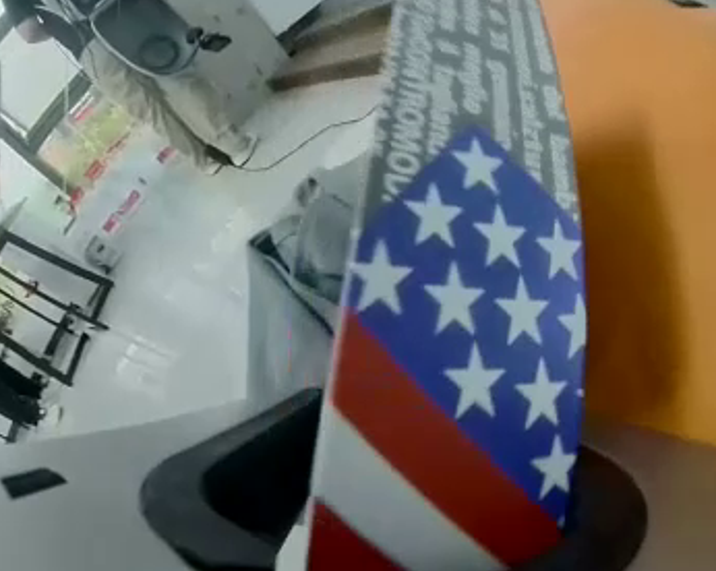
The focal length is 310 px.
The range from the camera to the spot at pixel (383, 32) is one hundred sixteen centimetres.
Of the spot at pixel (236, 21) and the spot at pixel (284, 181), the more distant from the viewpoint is the spot at pixel (236, 21).
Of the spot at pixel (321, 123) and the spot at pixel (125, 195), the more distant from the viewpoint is the spot at pixel (125, 195).
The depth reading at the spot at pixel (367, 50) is one hundred thirteen centimetres.
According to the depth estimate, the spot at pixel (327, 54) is one hundred forty-five centimetres from the camera.
